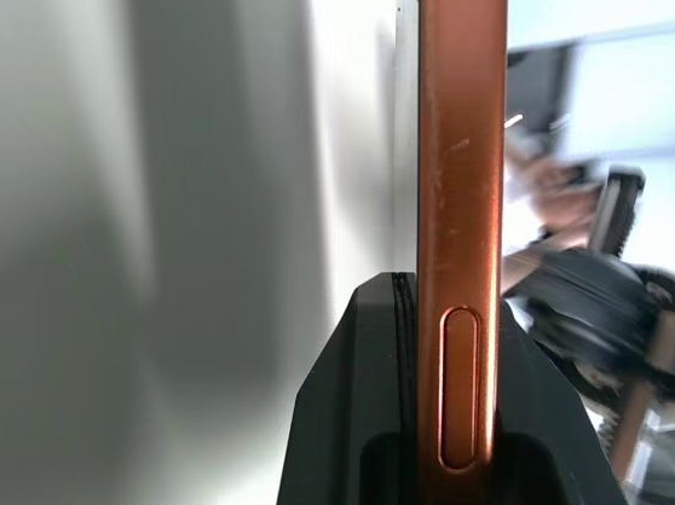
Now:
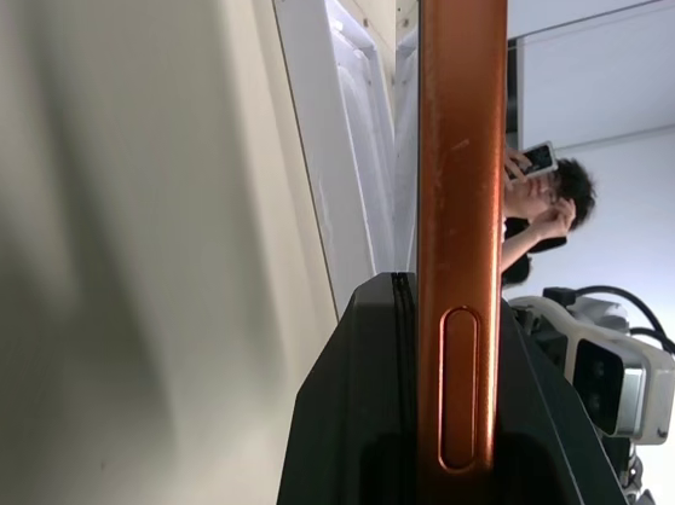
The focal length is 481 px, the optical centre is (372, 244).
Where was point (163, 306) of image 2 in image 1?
hidden
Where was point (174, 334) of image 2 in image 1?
hidden
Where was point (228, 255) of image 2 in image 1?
hidden
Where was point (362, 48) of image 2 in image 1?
hidden
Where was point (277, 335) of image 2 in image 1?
hidden
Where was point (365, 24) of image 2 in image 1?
hidden
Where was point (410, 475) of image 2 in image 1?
on the gripper
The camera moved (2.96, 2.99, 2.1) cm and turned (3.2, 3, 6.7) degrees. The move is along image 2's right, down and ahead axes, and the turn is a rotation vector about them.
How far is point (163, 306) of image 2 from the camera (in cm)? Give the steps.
Same point in image 1: hidden, so can't triangulate
Depth ~ 11.0 cm
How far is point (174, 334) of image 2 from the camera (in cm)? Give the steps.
Same point in image 1: hidden, so can't triangulate
Depth ~ 11.2 cm
